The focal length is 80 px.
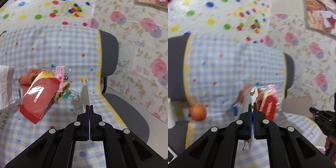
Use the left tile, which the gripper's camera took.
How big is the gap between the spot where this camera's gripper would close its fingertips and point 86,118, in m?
0.040

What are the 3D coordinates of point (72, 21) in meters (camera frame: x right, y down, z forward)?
(-0.104, -0.507, 0.491)

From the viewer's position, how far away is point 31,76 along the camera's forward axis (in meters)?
0.211

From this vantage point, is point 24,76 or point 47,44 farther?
point 47,44

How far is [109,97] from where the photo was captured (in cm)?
38.1

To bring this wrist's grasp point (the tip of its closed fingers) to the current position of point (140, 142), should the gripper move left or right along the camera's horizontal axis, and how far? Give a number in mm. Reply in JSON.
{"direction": "right", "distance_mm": 38}

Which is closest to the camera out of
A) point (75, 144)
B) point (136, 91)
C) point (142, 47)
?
point (75, 144)

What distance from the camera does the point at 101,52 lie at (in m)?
0.379

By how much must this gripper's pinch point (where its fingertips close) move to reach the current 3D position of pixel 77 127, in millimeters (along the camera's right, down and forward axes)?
(-16, 0, -56)

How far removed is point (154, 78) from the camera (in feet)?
1.052

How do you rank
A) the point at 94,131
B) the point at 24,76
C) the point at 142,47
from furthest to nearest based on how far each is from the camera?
the point at 142,47 > the point at 24,76 > the point at 94,131

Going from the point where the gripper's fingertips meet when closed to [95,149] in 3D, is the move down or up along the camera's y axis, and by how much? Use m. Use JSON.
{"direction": "down", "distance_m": 0.121}

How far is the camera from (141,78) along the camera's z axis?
392 mm

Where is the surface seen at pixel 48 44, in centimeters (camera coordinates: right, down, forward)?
(-16.0, -17.8, 30.1)

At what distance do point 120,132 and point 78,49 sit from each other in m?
0.361

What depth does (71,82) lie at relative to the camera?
39.0 cm

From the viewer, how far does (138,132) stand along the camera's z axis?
0.187 metres

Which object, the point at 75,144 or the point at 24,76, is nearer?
the point at 75,144

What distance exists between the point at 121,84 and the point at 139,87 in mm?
137

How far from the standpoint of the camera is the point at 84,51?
35.9 cm

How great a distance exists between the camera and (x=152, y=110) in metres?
0.341

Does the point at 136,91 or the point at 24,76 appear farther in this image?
the point at 136,91

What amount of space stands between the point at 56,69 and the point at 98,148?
28.3 cm

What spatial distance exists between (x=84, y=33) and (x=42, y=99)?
1.155 ft

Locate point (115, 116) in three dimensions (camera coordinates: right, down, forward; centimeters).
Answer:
(11.6, 12.1, 26.2)

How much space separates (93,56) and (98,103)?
227mm

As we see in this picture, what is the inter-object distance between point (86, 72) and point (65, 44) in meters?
0.169
